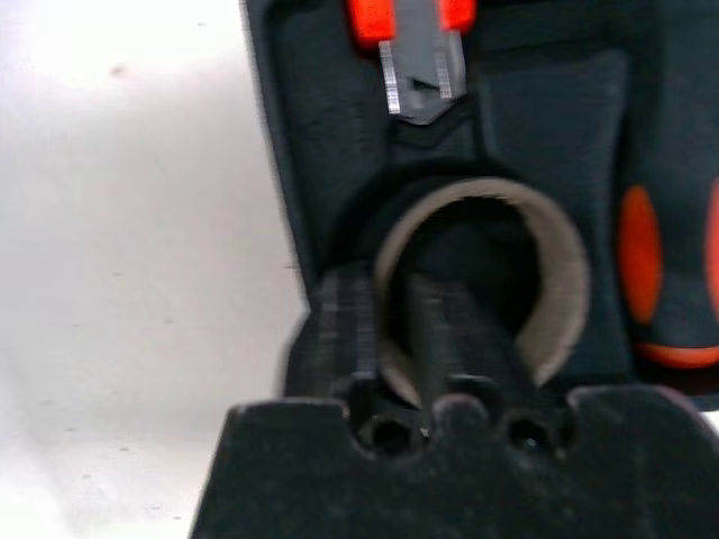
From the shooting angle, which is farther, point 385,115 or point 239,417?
point 385,115

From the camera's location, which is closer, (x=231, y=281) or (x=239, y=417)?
(x=239, y=417)

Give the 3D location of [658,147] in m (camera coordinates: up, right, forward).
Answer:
(0.028, 0.070, 0.102)

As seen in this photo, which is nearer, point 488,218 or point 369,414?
point 369,414

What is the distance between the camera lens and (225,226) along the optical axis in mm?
116

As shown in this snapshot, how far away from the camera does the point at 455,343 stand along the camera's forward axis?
0.249 feet

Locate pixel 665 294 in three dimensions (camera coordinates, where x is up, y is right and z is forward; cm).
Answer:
(-0.6, 7.4, 10.5)

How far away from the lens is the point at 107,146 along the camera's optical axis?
117 millimetres

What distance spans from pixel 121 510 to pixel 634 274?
15.4 cm

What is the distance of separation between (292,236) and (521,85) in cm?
6.8

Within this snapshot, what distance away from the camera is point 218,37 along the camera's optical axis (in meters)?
0.111

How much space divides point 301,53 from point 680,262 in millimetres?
104

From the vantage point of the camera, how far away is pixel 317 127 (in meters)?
0.111

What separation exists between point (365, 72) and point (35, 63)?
88 millimetres

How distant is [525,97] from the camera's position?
107 millimetres

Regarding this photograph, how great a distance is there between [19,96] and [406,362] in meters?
0.123

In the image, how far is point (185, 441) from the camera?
0.124m

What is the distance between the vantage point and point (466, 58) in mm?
107

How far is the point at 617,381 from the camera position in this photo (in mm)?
109

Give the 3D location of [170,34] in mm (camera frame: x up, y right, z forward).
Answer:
(61, -48, 113)

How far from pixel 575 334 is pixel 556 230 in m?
0.026
